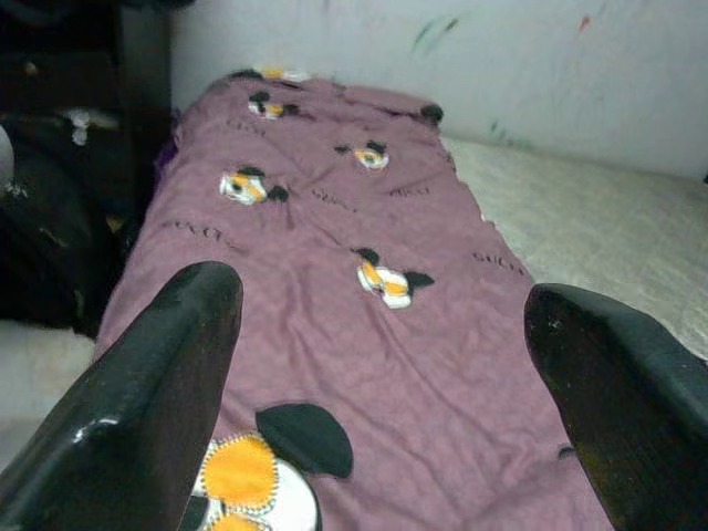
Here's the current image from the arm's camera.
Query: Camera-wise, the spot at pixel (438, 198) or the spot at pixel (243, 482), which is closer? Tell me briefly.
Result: The spot at pixel (243, 482).
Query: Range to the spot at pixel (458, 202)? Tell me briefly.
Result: Somewhere near 95.6 cm.
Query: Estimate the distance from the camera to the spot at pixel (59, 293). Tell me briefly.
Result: 94.4 cm from the camera.
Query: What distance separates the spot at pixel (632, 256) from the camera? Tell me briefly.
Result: Around 101.1 cm.
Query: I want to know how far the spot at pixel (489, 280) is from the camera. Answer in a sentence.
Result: The camera is 74.7 cm from the spot at pixel (489, 280).
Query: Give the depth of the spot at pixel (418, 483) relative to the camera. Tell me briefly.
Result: Close to 43.4 cm.
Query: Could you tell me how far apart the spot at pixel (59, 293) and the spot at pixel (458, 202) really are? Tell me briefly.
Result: Around 86.0 cm.
